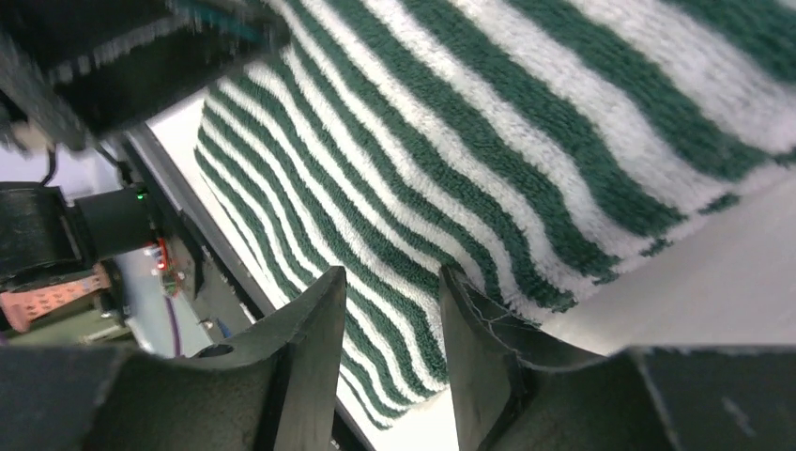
Operator: How far must the fingertips go to be at the striped towel seen at (510, 140)? Give it in cm. Digits only.
Robot: 6.4
